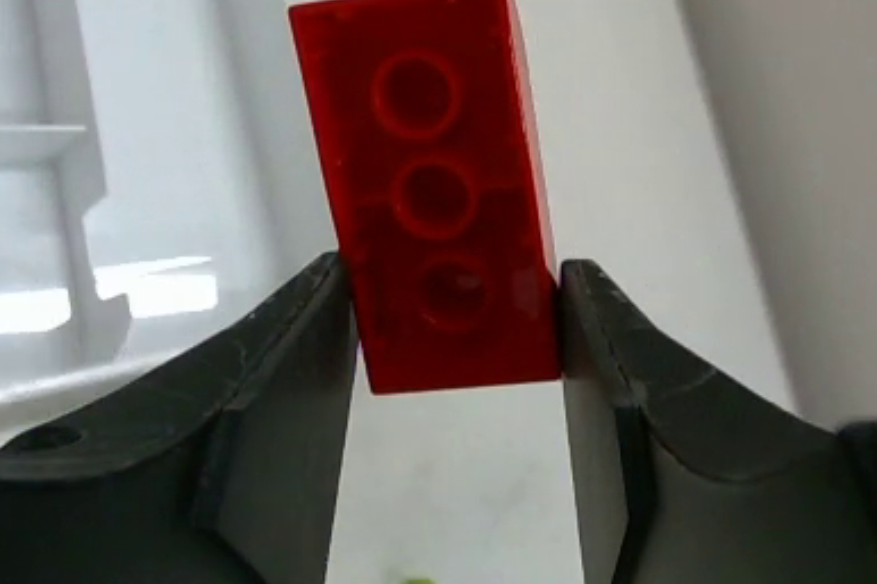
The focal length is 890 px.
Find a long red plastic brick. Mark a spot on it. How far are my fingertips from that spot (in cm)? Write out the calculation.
Where the fingertips would meet: pixel (471, 275), depth ≈ 14.9 cm
Long red plastic brick: pixel (428, 192), depth ≈ 13.2 cm
Forward = object depth - fingertip depth = 13.2 - 14.9 = -1.7 cm
Right of the fingertips ≈ -0.6 cm
Down from the fingertips ≈ -1.4 cm
Distance = √(forward² + right² + down²) = √((-1.7)² + (-0.6)² + (-1.4)²) = 2.3 cm
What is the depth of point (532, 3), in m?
0.559
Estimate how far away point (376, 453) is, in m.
0.376
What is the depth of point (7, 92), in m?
0.306
